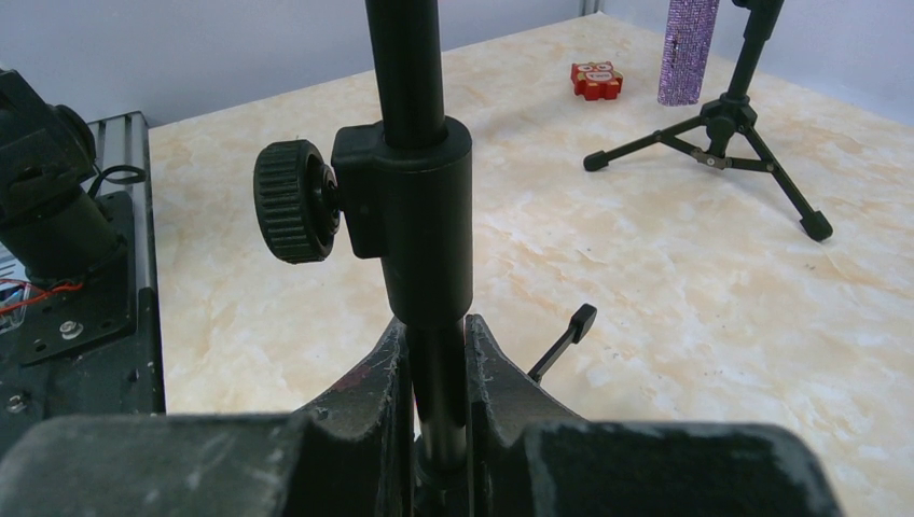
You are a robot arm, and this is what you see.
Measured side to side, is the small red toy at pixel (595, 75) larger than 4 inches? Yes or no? No
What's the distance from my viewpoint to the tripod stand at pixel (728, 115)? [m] 0.380
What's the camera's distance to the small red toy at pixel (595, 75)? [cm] 55.4
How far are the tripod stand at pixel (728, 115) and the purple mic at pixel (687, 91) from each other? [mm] 56
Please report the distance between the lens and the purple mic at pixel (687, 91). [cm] 42.1
